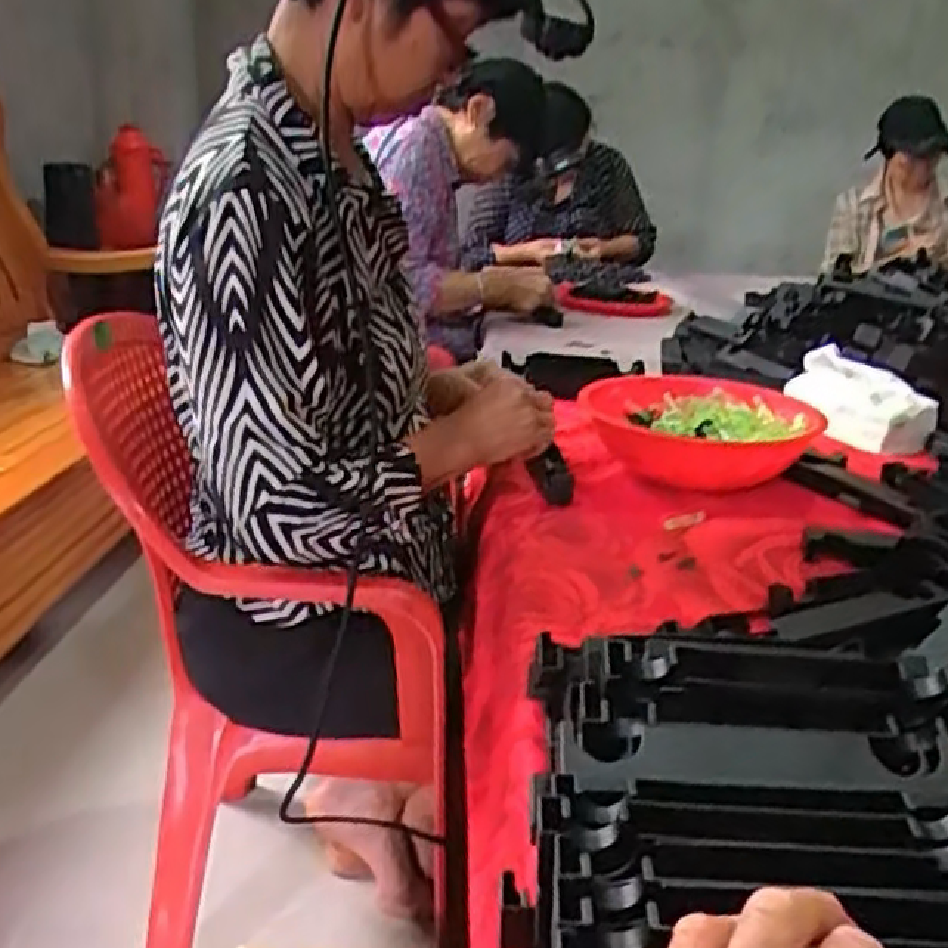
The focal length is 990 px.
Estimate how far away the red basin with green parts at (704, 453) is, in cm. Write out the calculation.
Edge pixels: (576, 401), (826, 428)
Real span ≈ 29.6 cm
Span in the image = √((826 − 576)² + (428 − 401)²) = 251 px
Distance from the camera = focal length × real span ÷ span in the image = 990 × 29.6 ÷ 251 = 116.7 cm
